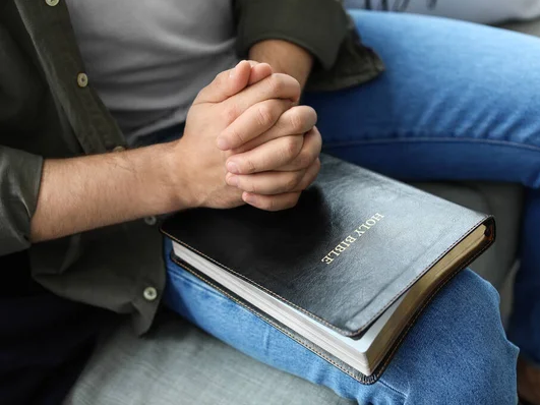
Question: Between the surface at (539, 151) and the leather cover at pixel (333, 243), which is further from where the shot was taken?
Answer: surface at (539, 151)

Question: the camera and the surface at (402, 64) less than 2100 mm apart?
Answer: Yes

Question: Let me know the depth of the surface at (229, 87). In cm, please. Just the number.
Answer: 76.6

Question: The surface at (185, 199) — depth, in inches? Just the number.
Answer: 31.0

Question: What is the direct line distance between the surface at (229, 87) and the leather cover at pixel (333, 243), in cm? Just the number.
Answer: 15.6

